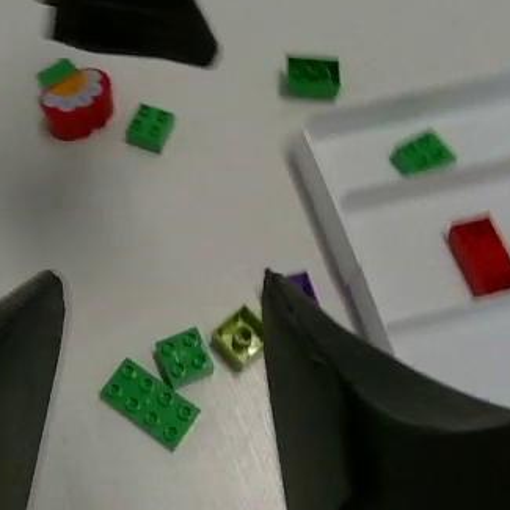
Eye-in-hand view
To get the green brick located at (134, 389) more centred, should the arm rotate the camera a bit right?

no

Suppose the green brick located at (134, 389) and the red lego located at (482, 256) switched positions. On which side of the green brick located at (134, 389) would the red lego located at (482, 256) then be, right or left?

left

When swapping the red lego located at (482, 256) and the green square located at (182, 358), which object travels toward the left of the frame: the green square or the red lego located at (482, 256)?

the red lego

